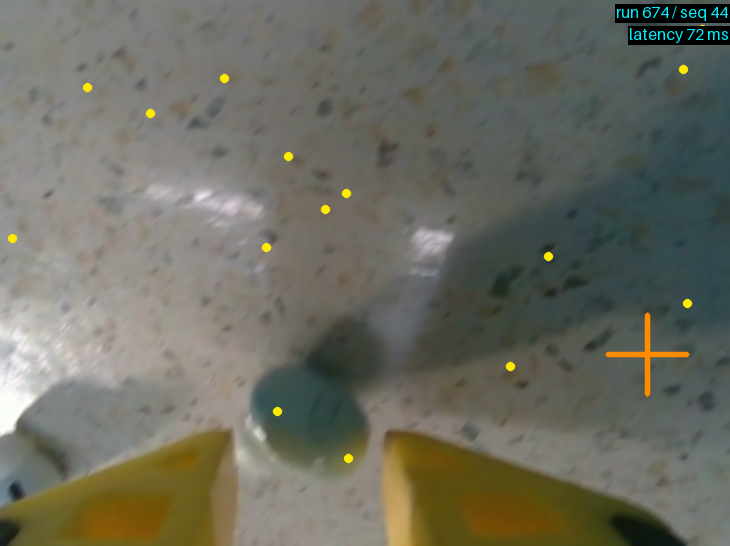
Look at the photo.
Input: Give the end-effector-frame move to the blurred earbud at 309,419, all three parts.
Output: 0.0 cm right, 0.6 cm up and 0.2 cm forward, gripper frame.
